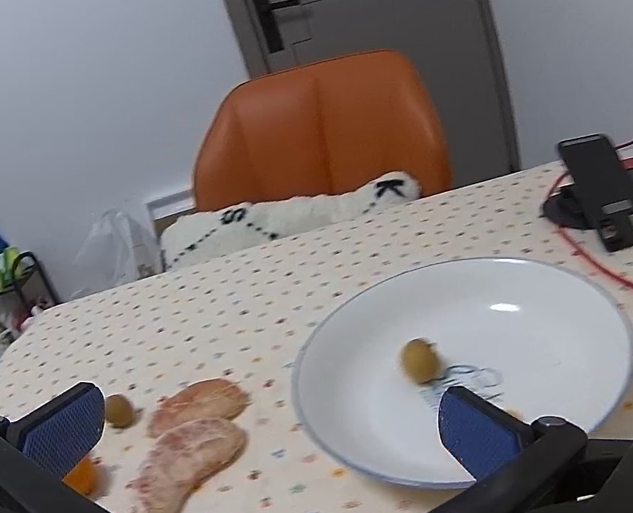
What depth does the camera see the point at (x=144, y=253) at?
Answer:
1.694 m.
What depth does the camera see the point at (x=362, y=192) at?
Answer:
0.825 m.
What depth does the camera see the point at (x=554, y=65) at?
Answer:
1.372 m.
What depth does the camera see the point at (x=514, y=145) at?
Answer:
1.858 m.
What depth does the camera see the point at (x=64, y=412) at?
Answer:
0.102 m.
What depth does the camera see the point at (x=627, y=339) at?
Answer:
0.257 m.
